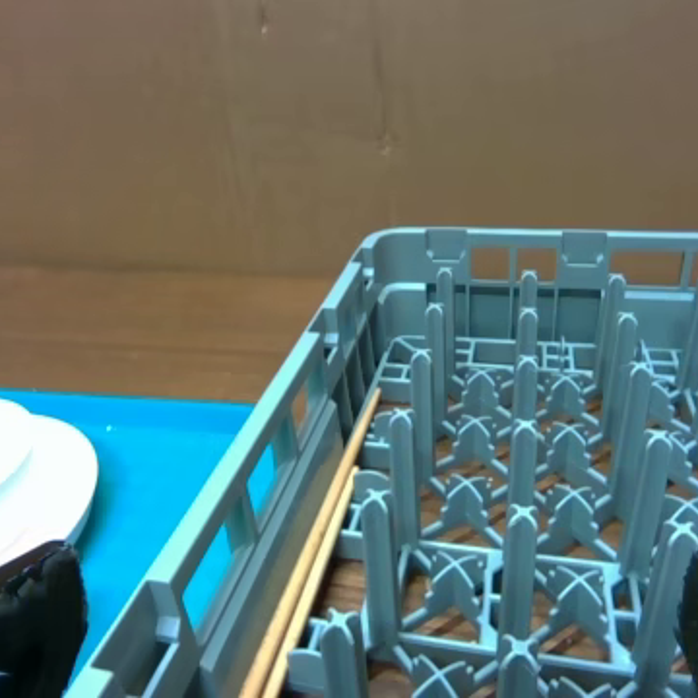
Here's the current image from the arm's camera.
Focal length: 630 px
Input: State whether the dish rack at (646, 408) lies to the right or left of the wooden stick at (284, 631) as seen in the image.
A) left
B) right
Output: B
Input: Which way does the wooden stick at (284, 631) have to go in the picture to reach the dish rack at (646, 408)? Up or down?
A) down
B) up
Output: B
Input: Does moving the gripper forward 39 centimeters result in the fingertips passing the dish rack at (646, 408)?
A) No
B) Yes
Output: B
